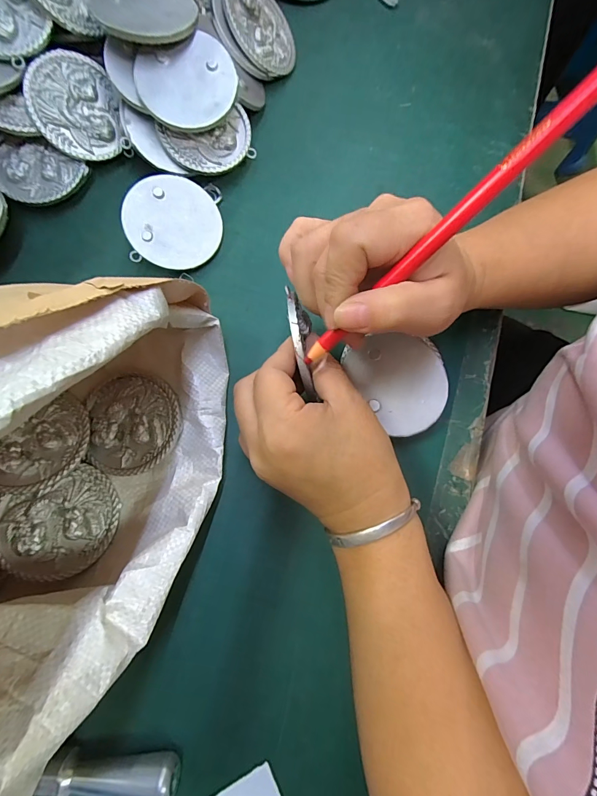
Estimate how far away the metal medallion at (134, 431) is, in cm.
25.5
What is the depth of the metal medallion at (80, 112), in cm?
29.1
